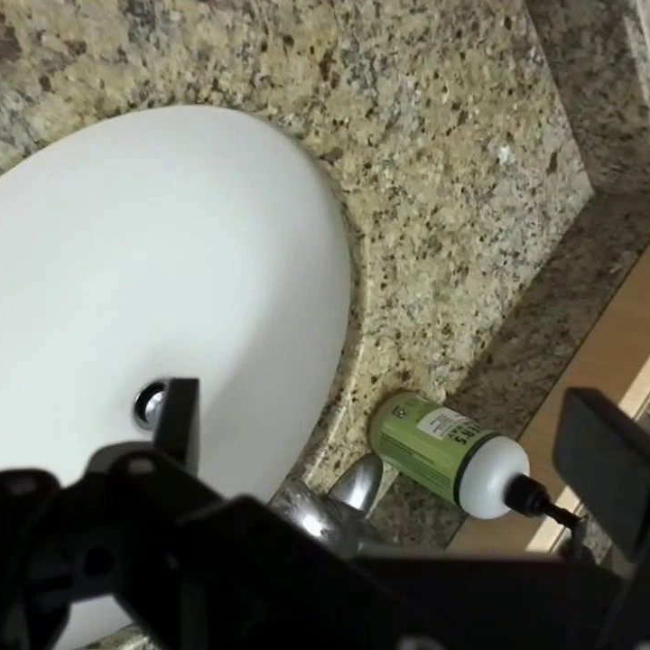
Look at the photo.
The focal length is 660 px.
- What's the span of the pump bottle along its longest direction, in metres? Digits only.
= 0.181
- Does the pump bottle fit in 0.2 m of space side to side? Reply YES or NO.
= YES.
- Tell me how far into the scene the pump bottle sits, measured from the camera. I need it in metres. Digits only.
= 0.541
